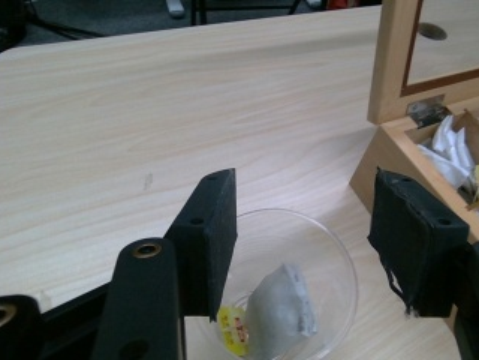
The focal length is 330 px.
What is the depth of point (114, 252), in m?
0.232
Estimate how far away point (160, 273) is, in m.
0.061
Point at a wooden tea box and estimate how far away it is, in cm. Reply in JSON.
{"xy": [475, 74], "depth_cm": 26.4}
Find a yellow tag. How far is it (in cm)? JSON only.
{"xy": [231, 315], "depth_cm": 19.6}
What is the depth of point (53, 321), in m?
0.061
